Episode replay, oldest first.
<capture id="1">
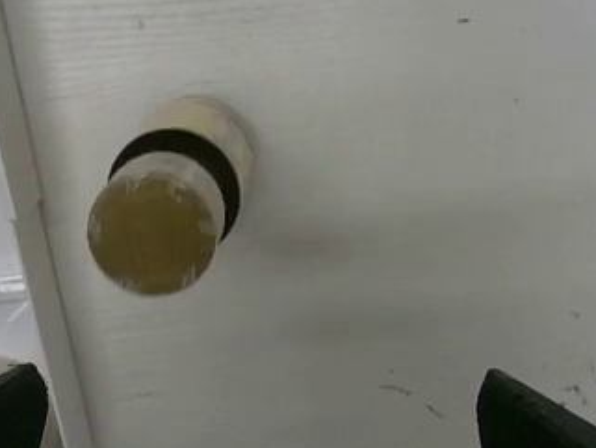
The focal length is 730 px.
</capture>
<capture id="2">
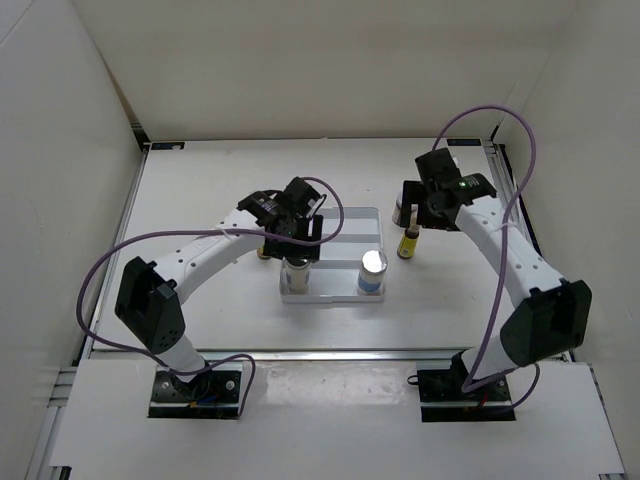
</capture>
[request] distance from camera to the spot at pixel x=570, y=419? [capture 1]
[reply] It's roughly 0.109 metres from the lens.
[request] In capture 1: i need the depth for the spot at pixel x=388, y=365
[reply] Depth: 0.329 metres.
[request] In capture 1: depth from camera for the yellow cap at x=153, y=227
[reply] 0.154 metres, roughly.
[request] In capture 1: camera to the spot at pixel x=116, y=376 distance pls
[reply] It's 0.321 metres away.
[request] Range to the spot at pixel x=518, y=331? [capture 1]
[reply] Its depth is about 0.329 metres.
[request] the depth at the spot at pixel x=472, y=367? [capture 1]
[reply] 0.332 metres.
